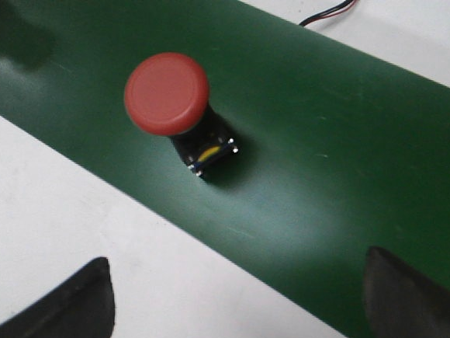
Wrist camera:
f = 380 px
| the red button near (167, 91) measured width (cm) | 4 |
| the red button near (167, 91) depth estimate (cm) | 16 |
